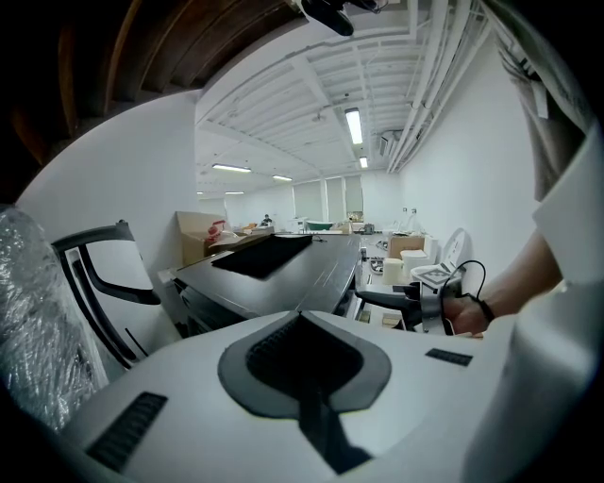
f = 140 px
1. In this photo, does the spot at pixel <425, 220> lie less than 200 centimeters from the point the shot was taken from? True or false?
False.
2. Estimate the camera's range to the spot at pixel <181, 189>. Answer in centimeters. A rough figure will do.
107
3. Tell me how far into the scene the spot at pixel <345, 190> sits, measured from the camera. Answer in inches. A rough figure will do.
196
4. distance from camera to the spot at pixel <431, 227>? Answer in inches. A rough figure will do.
89
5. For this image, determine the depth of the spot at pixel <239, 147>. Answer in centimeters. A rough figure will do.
268
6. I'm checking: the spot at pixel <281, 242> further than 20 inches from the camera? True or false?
True.
